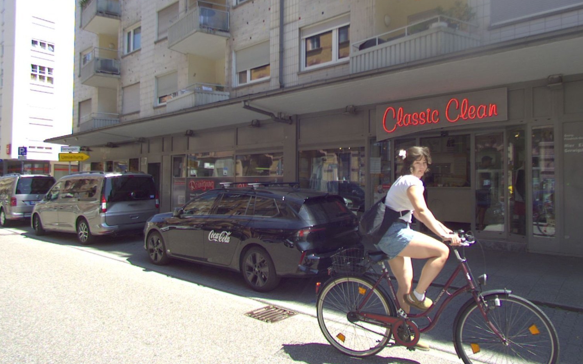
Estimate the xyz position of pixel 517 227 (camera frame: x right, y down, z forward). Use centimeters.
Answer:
(484, 95, 854)

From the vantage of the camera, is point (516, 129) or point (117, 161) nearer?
point (516, 129)

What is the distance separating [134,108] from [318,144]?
1045cm

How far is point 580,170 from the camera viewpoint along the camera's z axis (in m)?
7.42

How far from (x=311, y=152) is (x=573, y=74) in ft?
21.5

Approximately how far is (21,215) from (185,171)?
6.05 meters

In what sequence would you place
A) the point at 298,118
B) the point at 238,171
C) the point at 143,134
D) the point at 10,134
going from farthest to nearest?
the point at 10,134
the point at 143,134
the point at 238,171
the point at 298,118

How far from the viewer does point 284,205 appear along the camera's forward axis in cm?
538

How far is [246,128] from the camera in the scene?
13241mm

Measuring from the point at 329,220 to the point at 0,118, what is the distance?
127 ft

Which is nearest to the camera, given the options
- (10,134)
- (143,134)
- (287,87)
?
(287,87)

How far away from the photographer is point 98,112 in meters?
19.8

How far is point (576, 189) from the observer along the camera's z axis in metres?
7.45

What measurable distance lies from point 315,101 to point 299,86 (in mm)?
1063

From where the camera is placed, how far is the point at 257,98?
10.2 meters

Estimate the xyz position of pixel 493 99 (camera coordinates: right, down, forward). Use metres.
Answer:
(4.23, -1.68, 8.25)

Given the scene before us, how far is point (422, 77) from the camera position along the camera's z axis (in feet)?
26.6

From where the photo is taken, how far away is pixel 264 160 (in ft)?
66.1

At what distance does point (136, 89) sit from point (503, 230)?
50.8 ft

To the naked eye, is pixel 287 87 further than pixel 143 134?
No

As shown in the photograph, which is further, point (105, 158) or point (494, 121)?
point (105, 158)

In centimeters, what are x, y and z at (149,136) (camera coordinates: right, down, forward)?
(-626, -195, 1690)

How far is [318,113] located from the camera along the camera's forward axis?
36.8ft
